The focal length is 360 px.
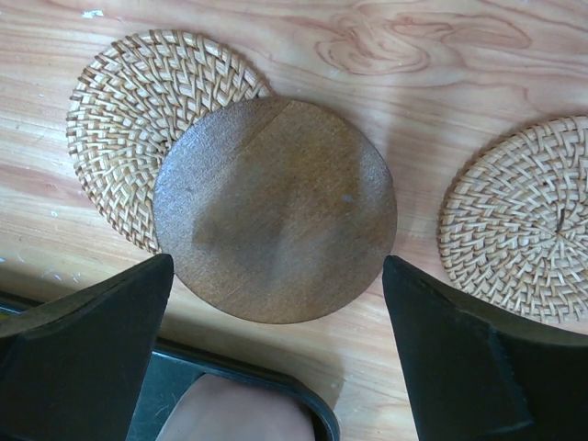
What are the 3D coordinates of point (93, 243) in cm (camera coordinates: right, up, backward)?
(-10.9, -1.4, -19.5)

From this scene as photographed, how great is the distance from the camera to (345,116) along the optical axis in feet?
0.509

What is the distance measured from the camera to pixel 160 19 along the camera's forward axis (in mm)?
151

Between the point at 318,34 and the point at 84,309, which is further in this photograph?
the point at 318,34

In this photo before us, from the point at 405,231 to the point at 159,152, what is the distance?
124 millimetres

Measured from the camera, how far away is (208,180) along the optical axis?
15.5 cm

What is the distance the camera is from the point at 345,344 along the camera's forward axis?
19.6 cm

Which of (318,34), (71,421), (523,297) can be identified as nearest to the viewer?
(71,421)

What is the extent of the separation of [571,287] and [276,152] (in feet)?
0.506

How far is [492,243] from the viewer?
6.53 inches

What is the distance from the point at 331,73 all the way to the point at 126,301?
11.7cm

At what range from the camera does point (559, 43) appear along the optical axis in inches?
5.35

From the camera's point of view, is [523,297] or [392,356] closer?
[523,297]

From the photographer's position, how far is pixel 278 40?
14.8 cm

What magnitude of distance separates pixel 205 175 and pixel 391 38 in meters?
0.095

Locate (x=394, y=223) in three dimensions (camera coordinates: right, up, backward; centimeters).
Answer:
(4.4, -0.2, -15.4)

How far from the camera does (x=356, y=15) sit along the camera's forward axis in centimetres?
14.1
